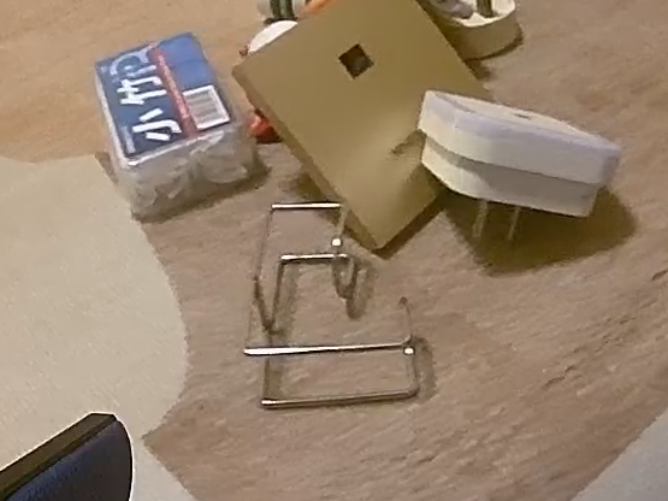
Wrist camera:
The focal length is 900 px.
| approx. length of the white plug adapter near 518,165 | 2.7 in. |
| the white plug adapter near 518,165 aperture needed | 1.3 in. |
| dist the tan square card near 355,111 to the blue label near 175,129 | 2.9 in. |
| closer to viewer the white plug adapter near 518,165 vs the blue label near 175,129 | The white plug adapter. |
| depth at the tan square card near 355,111 | 13.7 in. |
